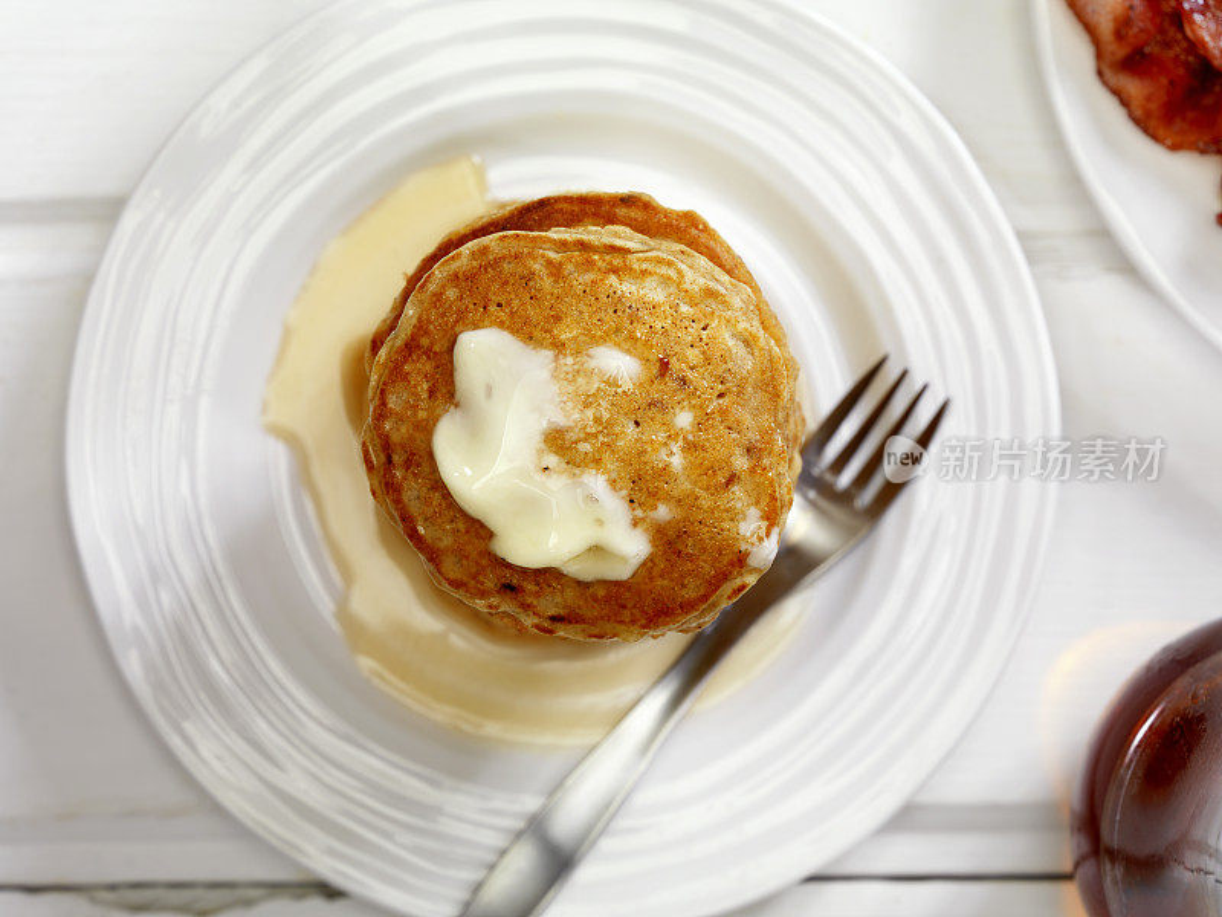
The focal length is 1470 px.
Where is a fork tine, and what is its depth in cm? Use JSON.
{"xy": [898, 486], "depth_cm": 42.3}
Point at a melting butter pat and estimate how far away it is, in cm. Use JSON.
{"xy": [521, 469], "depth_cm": 35.0}
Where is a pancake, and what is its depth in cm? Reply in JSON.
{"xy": [613, 431], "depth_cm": 35.4}
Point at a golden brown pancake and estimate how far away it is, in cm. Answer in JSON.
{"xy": [601, 216], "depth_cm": 39.7}
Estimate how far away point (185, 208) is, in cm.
41.3
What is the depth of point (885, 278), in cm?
42.2
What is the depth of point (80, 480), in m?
0.412
